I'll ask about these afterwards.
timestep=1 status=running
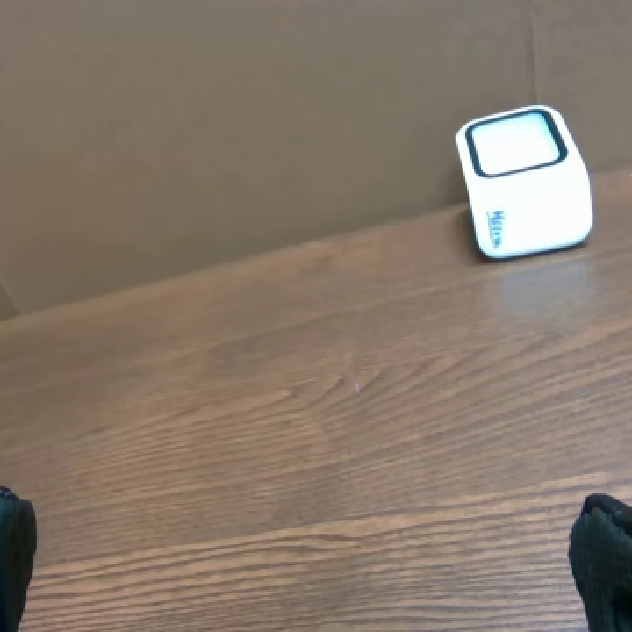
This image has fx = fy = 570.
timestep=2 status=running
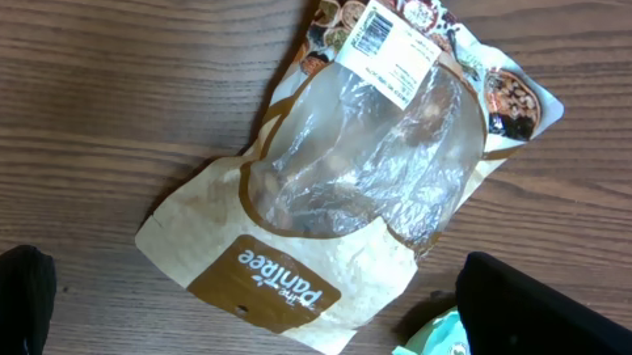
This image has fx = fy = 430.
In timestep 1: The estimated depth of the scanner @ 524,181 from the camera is 44.5 cm.
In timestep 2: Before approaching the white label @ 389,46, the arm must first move 7.0 cm to the right and 1.1 cm up.
